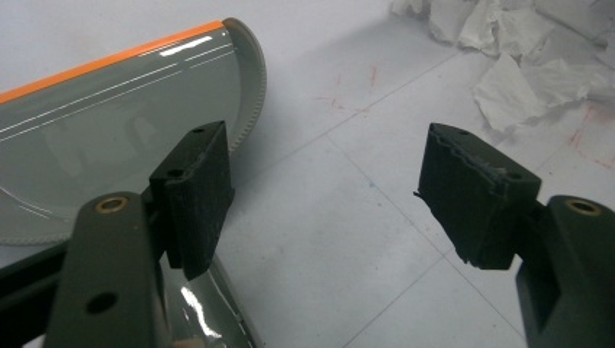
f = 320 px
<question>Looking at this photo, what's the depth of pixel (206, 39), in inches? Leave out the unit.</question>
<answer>9</answer>
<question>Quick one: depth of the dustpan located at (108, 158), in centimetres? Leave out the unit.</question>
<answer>18</answer>
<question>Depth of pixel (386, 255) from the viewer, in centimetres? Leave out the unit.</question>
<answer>15</answer>
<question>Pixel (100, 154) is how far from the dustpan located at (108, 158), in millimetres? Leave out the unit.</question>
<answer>6</answer>
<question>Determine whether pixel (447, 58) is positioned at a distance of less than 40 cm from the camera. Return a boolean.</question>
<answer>true</answer>
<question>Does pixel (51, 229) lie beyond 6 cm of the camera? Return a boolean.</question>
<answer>true</answer>
